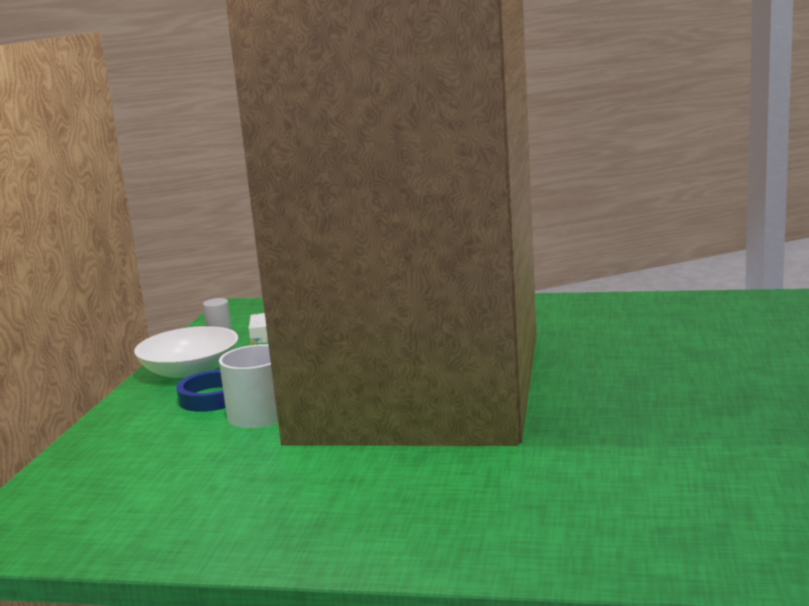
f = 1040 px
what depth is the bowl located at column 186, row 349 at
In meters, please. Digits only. 1.63
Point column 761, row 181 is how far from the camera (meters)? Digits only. 3.84
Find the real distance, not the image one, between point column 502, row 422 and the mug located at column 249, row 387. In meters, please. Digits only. 0.33
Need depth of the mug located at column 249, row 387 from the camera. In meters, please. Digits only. 1.34
